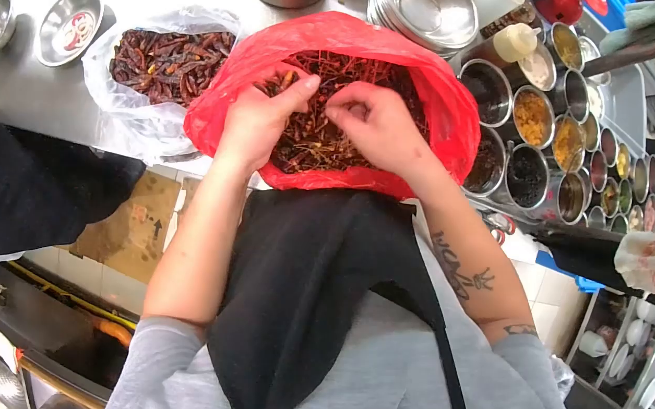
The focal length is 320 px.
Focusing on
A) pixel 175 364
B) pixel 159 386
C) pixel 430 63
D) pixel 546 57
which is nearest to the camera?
pixel 159 386

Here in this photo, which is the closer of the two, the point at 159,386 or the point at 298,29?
the point at 159,386

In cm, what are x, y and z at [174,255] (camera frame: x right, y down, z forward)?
(-16.9, 5.7, 32.3)

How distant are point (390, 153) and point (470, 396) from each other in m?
0.245

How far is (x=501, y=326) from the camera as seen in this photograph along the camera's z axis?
0.309 metres

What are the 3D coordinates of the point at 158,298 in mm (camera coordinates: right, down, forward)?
(-190, 107, 318)

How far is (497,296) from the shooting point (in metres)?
0.323

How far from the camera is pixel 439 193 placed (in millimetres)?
335

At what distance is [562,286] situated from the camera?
5.064 ft

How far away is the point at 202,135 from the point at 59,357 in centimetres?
83.0

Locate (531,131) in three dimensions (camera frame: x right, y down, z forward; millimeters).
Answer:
(398, -141, 521)

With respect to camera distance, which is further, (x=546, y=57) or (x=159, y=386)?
(x=546, y=57)

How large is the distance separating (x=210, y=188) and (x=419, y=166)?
0.727 ft

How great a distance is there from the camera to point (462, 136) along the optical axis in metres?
0.375

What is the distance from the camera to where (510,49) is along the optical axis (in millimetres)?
411

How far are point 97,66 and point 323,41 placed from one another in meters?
0.353

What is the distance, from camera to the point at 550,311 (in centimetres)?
171.5

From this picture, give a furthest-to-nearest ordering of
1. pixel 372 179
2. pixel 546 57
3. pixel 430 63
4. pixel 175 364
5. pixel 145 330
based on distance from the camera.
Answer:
1. pixel 546 57
2. pixel 372 179
3. pixel 430 63
4. pixel 145 330
5. pixel 175 364

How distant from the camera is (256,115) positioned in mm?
310

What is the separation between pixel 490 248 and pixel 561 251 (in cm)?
42.8

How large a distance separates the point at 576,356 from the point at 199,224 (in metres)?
2.274

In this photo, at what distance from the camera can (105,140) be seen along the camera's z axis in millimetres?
465

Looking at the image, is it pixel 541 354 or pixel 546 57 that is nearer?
pixel 541 354
